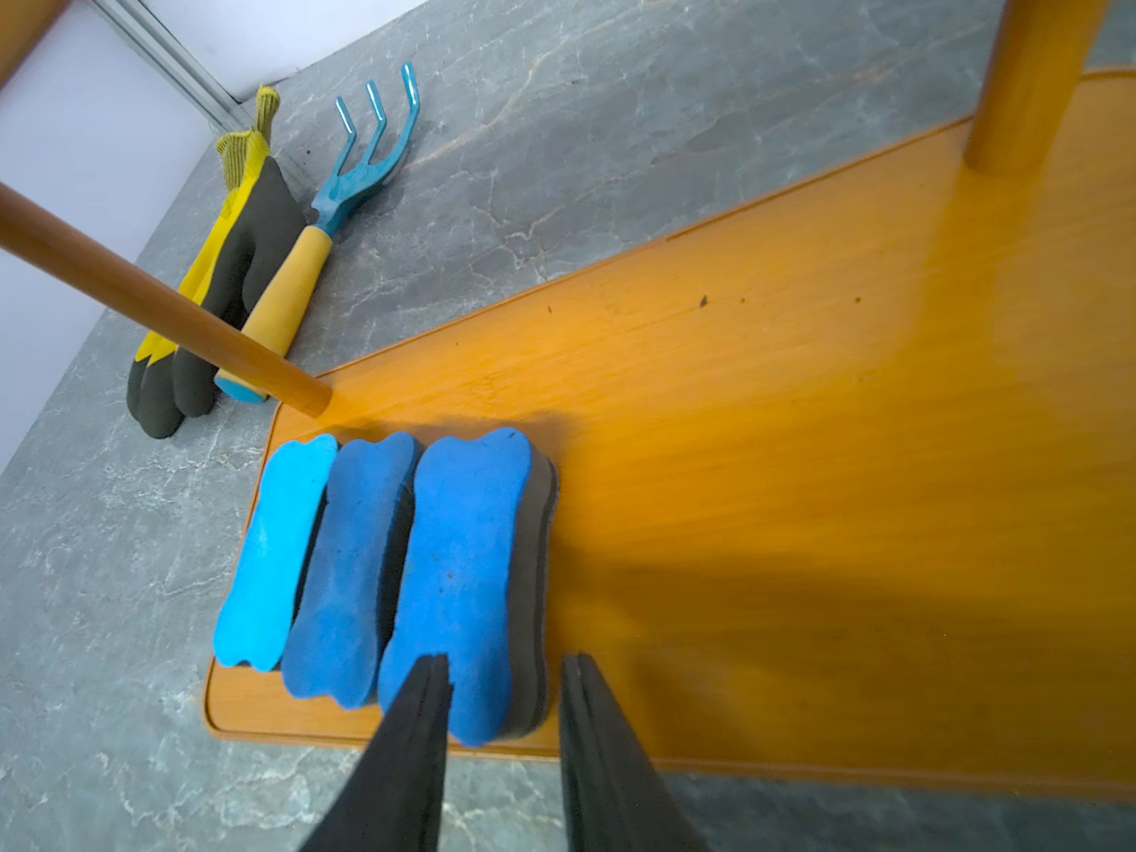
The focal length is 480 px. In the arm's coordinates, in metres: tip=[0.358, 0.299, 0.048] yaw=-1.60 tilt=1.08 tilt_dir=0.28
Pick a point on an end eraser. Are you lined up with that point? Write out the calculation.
End eraser: pixel (463, 561)
Going straight down, the gripper lands at: (522, 689)
Offset right in the image: about -0.012 m
Offset up in the image: about 0.026 m
Image right, in the arm's axes = (cos(yaw), sin(yaw)) = (cos(-1.60), sin(-1.60)) = (-0.029, -1.000)
Image up, in the arm's axes = (-sin(yaw), cos(yaw)) = (1.000, -0.029)
Move = offset right * image right + offset up * image up = -0.012 * (-0.029, -1.000) + 0.026 * (1.000, -0.029) = (0.026, 0.011) m
Target = tip + move = (0.358, 0.299) + (0.026, 0.011) = (0.384, 0.310) m
Distance to move = sqrt(0.026^2 + 0.011^2) = 0.028 m
Lined up (within 0.02 m)? 0.028 >= 0.02, so no
